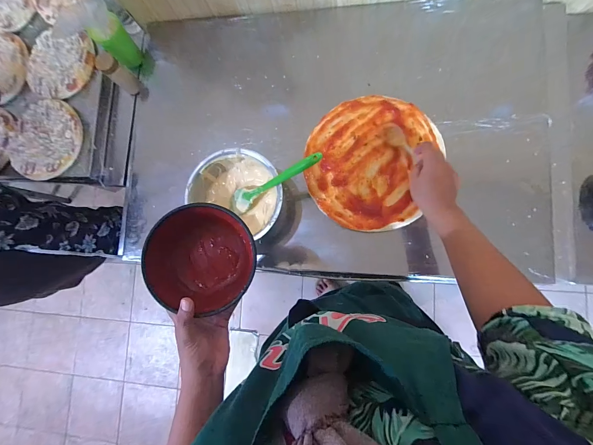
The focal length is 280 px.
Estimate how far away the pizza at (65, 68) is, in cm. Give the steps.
Opposite edges: (51, 28), (51, 98)
Actual size ≈ 18.2 cm
Apparent size = 98 − 28 = 70 px
Depth = focal length × actual size ÷ apparent size = 280 × 18.2 ÷ 70 = 72.8 cm
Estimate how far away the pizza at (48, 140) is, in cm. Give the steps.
Opposite edges: (44, 98), (44, 180)
Actual size ≈ 20.6 cm
Apparent size = 180 − 98 = 82 px
Depth = focal length × actual size ÷ apparent size = 280 × 20.6 ÷ 82 = 70.3 cm
